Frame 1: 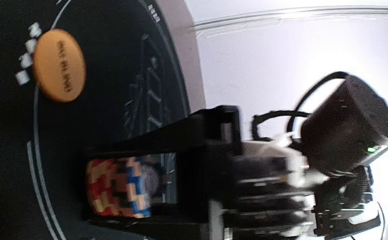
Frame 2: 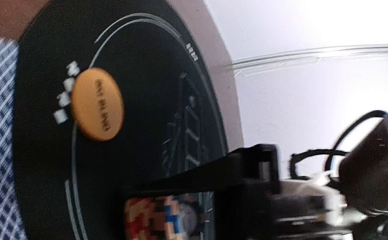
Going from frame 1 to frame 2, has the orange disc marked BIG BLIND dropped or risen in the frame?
dropped
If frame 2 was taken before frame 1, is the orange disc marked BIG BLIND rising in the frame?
yes
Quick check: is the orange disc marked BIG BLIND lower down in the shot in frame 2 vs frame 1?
yes
